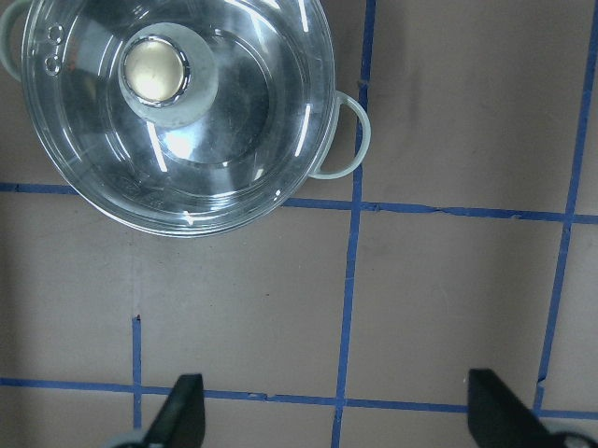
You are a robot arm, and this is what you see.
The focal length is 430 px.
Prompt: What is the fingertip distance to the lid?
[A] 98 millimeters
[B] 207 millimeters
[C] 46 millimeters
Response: B

